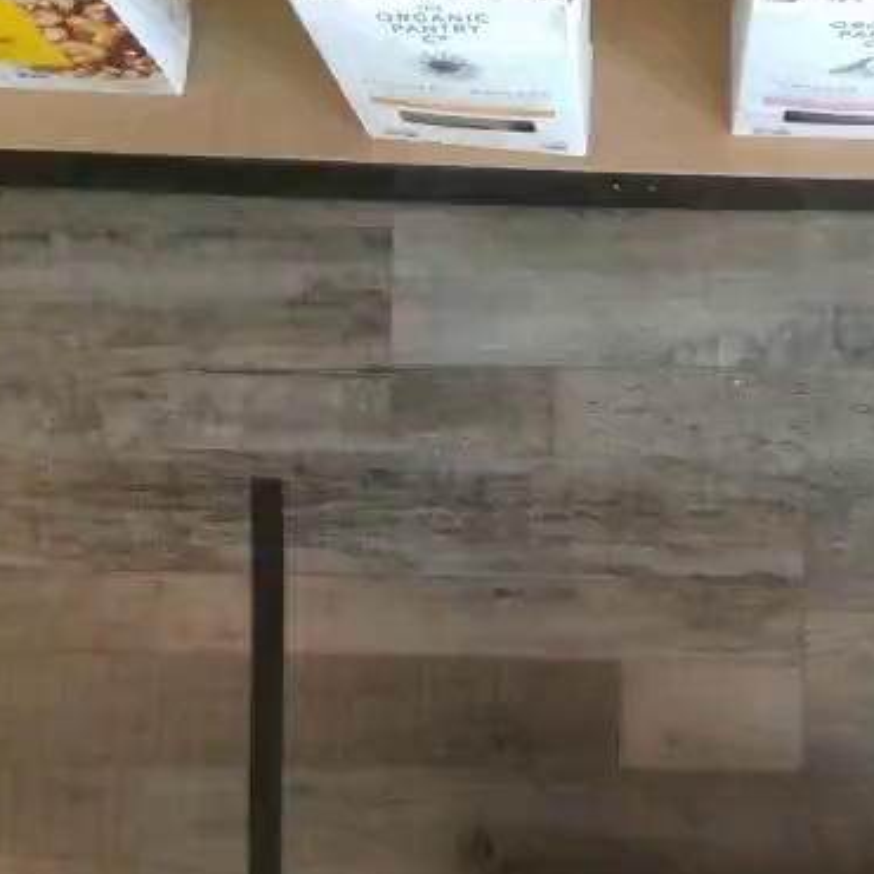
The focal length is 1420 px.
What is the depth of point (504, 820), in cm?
83.1
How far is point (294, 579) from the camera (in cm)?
84.2
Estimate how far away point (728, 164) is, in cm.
78.5
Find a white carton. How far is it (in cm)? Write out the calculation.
Position in the image: (457, 46)
Edge pixels: (320, 50), (589, 50)
Apparent size = 589 - 320 = 269 px
Real size ~ 12.5 cm
Depth = focal length * real size / apparent size = 1420 * 12.5 / 269 = 66.0 cm
